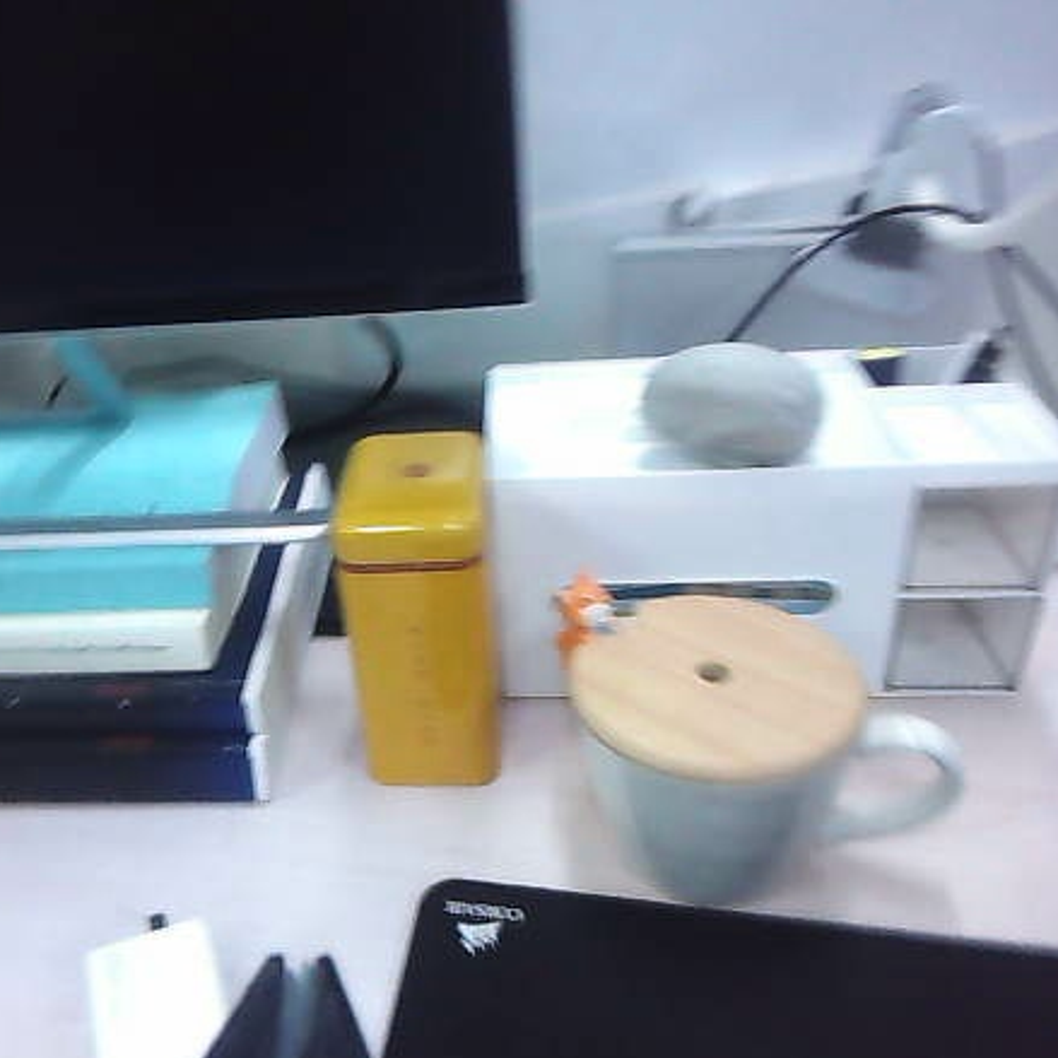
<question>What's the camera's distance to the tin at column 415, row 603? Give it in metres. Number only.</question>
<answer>0.429</answer>
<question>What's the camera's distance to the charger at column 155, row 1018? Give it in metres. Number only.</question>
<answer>0.376</answer>
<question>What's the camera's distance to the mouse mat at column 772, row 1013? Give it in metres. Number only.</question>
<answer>0.377</answer>
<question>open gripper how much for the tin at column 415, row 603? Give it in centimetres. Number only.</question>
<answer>6.0</answer>
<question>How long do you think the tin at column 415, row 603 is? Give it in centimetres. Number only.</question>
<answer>15.3</answer>
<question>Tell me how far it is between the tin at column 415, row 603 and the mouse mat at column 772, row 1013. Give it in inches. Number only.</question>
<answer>7.5</answer>
